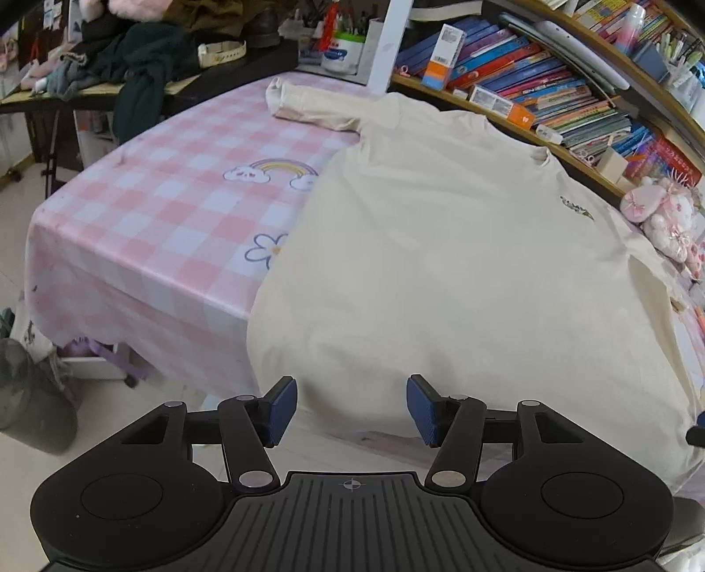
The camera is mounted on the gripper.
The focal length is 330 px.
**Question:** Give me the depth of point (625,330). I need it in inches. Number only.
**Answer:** 9.9

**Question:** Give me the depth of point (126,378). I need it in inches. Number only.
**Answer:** 30.0

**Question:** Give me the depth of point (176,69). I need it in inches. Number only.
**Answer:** 14.5

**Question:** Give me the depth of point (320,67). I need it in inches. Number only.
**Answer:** 23.5

